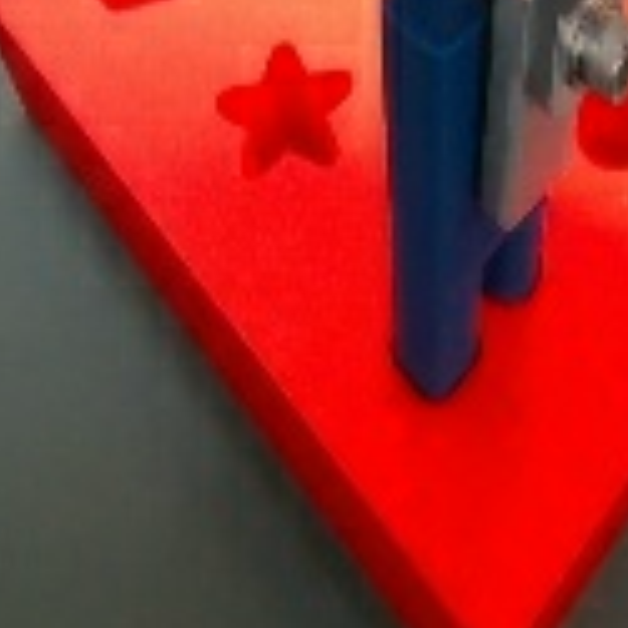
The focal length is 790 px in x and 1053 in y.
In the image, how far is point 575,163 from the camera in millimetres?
199

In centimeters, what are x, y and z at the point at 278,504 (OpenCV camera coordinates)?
(-0.9, 4.0, 22.5)

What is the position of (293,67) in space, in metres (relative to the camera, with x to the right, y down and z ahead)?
(-0.005, -0.052, 0.225)

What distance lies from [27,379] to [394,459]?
13.1cm

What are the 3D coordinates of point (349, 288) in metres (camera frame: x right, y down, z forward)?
(0.009, -0.005, 0.193)

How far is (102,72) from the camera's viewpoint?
0.233m

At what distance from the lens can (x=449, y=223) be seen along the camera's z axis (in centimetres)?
13.5

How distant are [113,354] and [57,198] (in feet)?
0.177

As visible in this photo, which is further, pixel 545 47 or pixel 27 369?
pixel 27 369

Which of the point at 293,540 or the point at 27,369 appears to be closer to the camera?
the point at 293,540

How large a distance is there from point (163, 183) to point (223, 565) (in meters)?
0.079

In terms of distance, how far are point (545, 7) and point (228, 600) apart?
0.505 ft

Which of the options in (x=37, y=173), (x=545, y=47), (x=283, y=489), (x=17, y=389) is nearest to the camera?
(x=545, y=47)

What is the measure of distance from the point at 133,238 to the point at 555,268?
0.131 metres

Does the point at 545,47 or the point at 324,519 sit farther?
the point at 324,519

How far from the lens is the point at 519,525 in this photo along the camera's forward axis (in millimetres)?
164

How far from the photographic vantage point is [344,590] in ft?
0.699

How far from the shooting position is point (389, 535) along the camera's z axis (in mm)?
169

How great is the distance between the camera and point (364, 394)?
18.1 centimetres

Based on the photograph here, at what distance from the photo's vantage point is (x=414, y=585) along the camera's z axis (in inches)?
6.87

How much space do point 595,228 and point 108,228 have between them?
16.1 centimetres

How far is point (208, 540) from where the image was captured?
22.4 cm

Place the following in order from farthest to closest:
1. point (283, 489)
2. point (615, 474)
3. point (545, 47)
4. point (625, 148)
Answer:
point (283, 489) > point (625, 148) > point (615, 474) > point (545, 47)
